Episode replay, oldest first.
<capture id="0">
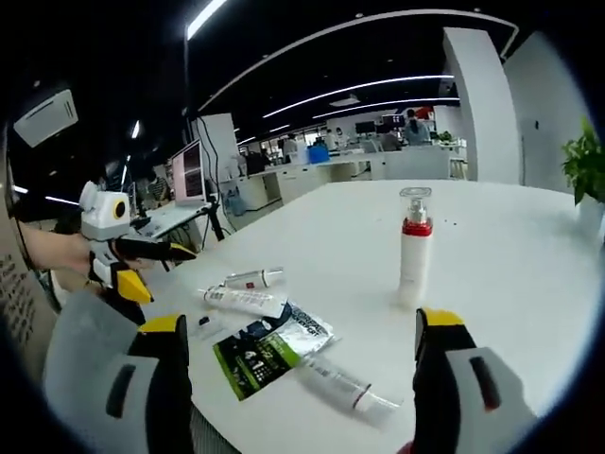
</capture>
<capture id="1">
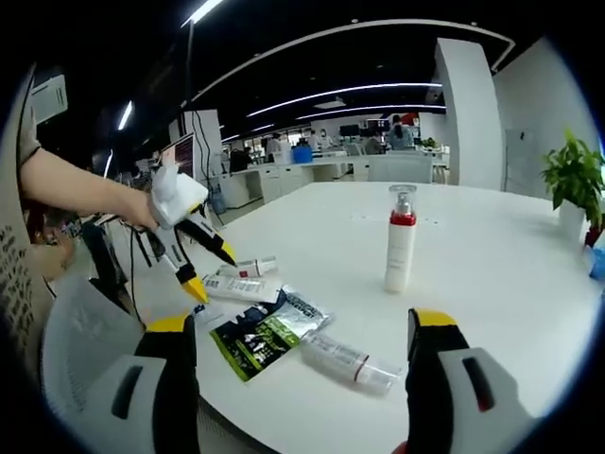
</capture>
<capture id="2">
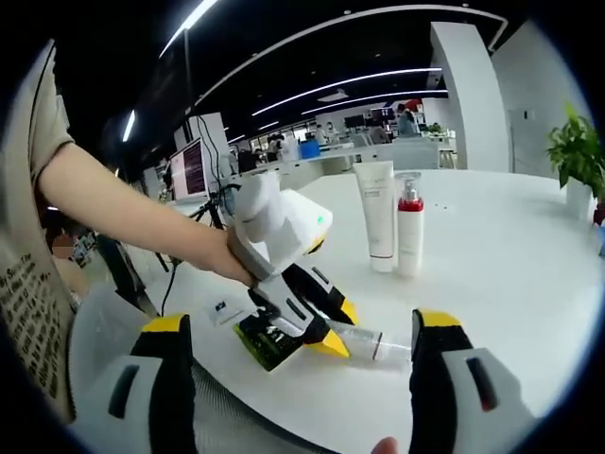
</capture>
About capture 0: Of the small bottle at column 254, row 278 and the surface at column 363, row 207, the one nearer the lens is the small bottle at column 254, row 278.
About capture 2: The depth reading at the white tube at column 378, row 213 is 284 mm.
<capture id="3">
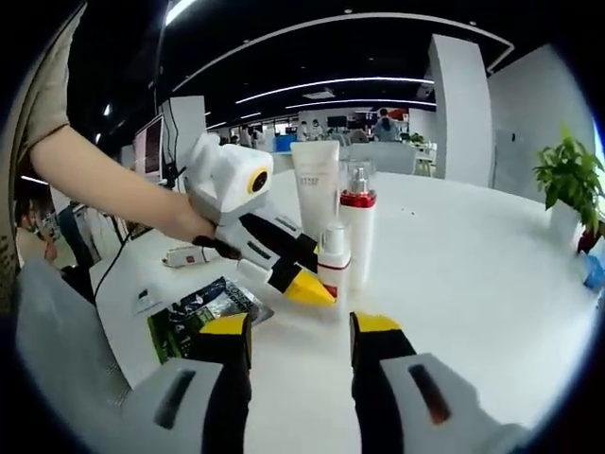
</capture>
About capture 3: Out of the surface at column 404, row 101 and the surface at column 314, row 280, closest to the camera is the surface at column 314, row 280.
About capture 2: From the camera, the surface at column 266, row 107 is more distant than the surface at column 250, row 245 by 4551 mm.
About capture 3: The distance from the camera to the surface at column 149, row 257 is 364 mm.
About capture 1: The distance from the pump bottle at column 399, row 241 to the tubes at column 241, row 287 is 268 mm.
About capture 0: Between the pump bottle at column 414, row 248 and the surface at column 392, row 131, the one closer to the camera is the pump bottle at column 414, row 248.
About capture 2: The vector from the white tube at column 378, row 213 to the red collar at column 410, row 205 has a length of 53 mm.
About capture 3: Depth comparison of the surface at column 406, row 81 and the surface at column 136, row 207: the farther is the surface at column 406, row 81.
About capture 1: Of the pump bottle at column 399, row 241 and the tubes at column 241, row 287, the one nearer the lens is the pump bottle.
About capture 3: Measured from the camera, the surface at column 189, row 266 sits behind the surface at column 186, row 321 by 123 mm.
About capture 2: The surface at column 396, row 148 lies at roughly 1094 mm from the camera.
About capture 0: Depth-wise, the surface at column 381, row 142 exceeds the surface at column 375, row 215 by 2859 mm.
